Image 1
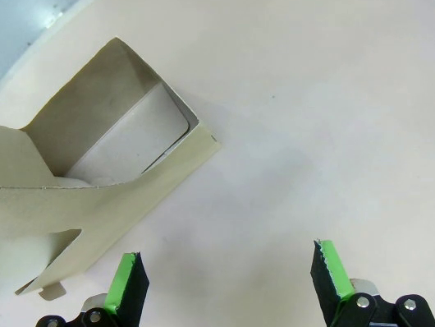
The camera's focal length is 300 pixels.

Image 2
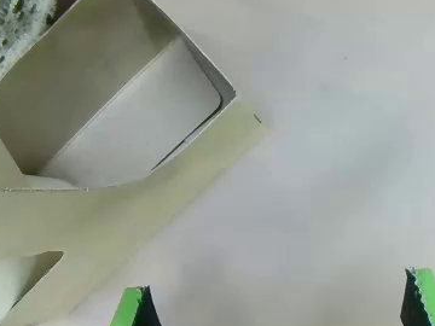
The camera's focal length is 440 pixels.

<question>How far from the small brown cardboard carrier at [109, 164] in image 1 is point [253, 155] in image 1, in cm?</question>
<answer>Around 13.1 cm, point to point.</answer>
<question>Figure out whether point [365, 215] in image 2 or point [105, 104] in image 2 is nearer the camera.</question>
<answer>Point [365, 215] in image 2, I think.</answer>
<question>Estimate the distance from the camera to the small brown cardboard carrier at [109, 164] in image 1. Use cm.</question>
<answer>26.3 cm.</answer>
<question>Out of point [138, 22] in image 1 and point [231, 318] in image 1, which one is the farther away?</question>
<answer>Point [138, 22] in image 1 is more distant.</answer>
